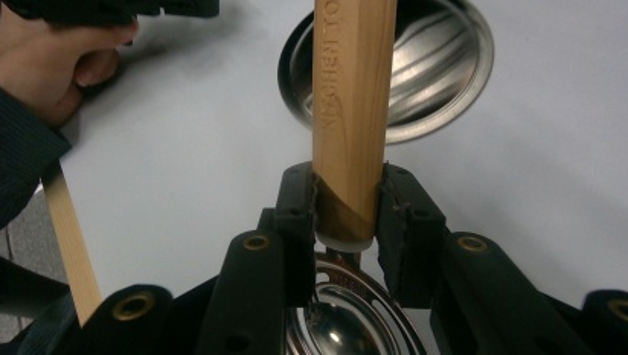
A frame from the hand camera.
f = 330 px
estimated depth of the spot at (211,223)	21.4 centimetres.
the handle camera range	8.8 centimetres.
